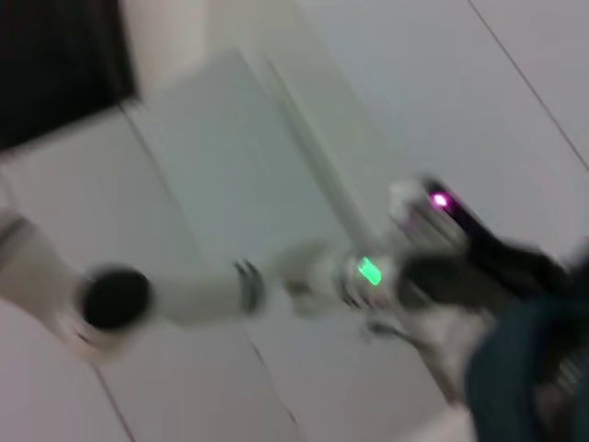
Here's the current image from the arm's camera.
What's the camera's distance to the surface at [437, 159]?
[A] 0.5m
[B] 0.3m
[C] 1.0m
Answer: C
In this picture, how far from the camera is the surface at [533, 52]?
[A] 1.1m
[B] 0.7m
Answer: B
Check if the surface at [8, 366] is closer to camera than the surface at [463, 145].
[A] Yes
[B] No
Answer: B
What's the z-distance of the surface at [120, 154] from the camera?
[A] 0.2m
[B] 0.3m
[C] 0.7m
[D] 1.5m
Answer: D
